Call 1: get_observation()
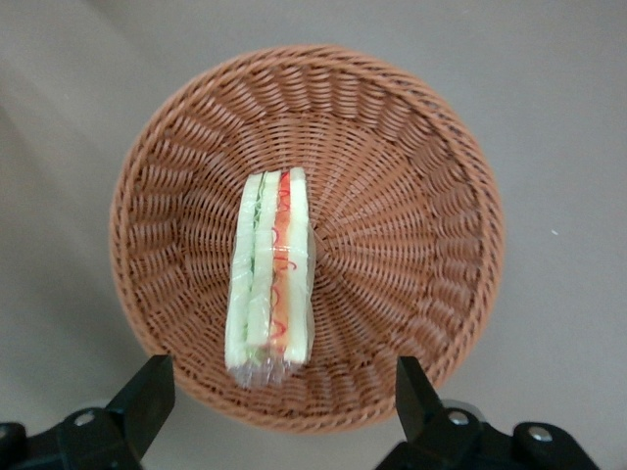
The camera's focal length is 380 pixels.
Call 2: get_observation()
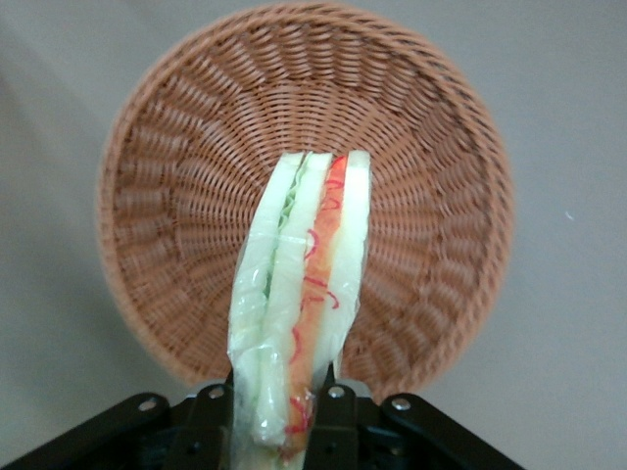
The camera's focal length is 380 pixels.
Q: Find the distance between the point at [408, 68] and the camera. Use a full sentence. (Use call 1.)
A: The distance between the lens and the point at [408, 68] is 30.7 cm.
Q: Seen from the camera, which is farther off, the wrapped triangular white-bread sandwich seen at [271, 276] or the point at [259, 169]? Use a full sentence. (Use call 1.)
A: Of the pair the wrapped triangular white-bread sandwich seen at [271, 276] and the point at [259, 169], the one farther out is the point at [259, 169].
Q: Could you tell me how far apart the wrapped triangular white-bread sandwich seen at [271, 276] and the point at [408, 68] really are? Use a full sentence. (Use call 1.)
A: Measured in 3D, the distance from the wrapped triangular white-bread sandwich seen at [271, 276] to the point at [408, 68] is 20.4 cm.
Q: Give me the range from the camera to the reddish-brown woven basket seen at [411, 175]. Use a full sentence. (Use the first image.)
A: Relative to the camera, the reddish-brown woven basket seen at [411, 175] sits at a depth of 31.0 cm.
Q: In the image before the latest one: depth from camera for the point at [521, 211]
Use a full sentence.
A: Measured from the camera, the point at [521, 211] is 32.2 cm away.
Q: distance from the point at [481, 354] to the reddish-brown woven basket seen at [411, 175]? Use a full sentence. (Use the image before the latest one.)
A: The estimated distance from the reddish-brown woven basket seen at [411, 175] to the point at [481, 354] is 17.6 cm.
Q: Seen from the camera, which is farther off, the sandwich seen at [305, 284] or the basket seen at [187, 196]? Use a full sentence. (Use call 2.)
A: From the camera's viewpoint, the farther of the sandwich seen at [305, 284] and the basket seen at [187, 196] is the basket.
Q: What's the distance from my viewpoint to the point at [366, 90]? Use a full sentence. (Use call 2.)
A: Relative to the camera, the point at [366, 90] sits at a depth of 28.6 cm.
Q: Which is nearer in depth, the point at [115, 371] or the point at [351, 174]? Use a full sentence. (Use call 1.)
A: Between the point at [115, 371] and the point at [351, 174], the one closer to the camera is the point at [351, 174].
